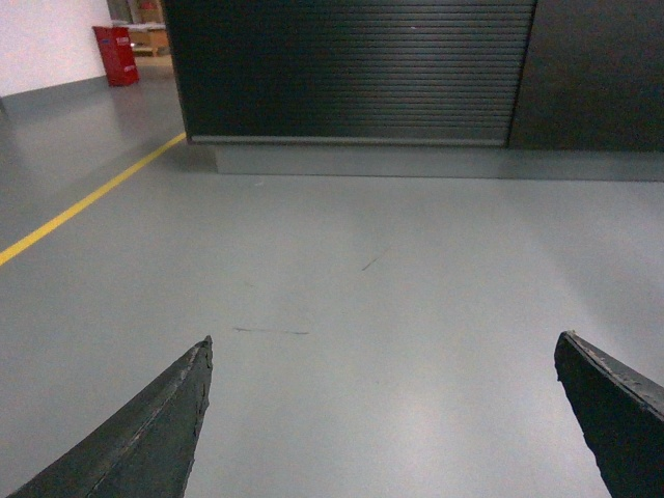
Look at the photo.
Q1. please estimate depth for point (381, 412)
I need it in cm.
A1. about 78.9 centimetres

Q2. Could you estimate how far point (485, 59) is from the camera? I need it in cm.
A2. about 153.3 centimetres

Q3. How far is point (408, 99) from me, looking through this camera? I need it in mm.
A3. about 1620 millimetres

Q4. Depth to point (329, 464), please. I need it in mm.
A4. about 700 millimetres

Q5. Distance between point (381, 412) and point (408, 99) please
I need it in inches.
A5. about 49.2 inches

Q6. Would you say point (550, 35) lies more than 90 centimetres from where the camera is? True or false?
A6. true

